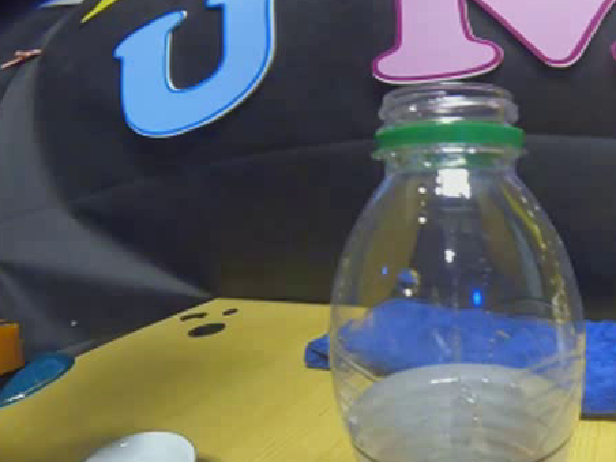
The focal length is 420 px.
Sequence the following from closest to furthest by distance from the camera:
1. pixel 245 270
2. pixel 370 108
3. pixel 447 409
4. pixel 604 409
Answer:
pixel 447 409, pixel 604 409, pixel 370 108, pixel 245 270

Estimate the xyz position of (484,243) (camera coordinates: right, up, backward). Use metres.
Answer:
(0.037, -0.002, -0.083)

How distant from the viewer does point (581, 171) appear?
340mm

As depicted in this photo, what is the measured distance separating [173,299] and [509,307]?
2.481 ft

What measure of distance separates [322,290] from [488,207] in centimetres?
52.5

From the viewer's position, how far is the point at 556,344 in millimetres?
76

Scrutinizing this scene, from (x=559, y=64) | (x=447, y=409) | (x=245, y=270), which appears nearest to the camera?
(x=447, y=409)

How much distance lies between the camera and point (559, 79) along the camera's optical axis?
1.053ft

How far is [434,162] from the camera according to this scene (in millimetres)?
94

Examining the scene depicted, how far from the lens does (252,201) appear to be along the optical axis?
58.9 cm

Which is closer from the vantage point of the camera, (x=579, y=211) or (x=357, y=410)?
(x=357, y=410)

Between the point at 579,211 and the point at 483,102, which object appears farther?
the point at 579,211

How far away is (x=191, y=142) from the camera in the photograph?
605 millimetres

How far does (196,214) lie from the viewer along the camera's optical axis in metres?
0.65

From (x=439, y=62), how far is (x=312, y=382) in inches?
15.11

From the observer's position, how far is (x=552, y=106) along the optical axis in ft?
1.10

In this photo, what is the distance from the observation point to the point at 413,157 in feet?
0.31

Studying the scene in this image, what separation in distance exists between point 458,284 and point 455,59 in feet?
1.24

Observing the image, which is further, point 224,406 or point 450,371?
point 224,406

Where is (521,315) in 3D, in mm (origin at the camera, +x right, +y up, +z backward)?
(45, -19, -77)

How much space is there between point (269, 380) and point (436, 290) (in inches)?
13.46

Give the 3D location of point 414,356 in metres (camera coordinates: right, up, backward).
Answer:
(0.023, -0.030, -0.082)

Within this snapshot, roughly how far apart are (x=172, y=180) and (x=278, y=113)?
23.5cm
